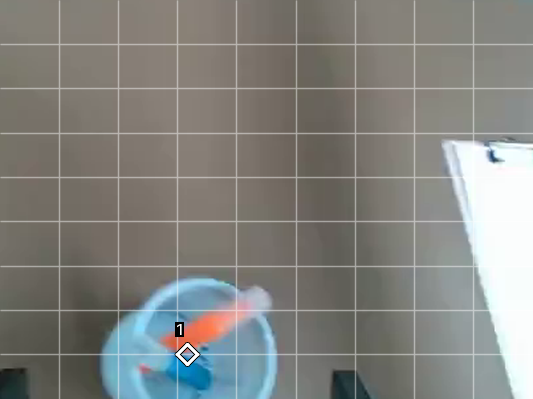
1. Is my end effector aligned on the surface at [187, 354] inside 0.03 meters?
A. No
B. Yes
A.
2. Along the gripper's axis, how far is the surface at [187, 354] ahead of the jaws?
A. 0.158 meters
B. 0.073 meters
A.
